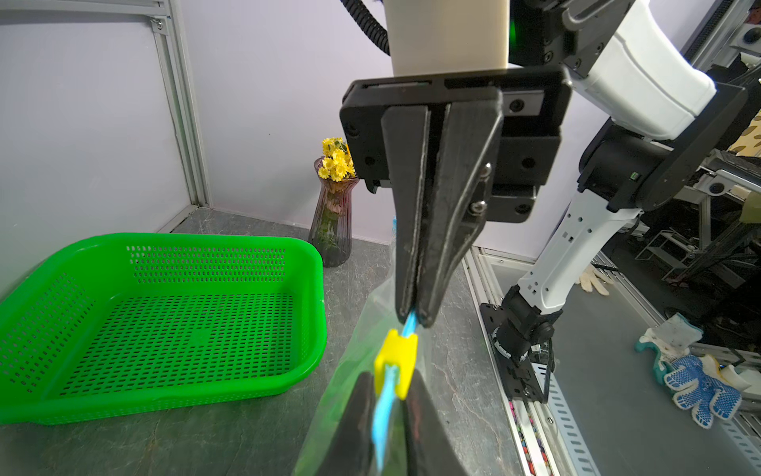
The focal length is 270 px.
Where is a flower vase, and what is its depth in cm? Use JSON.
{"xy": [331, 222], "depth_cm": 56.9}
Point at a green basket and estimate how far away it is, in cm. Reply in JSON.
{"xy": [146, 321], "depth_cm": 42.8}
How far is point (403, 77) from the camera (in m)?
0.12
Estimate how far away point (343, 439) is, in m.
0.07
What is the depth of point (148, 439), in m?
0.33
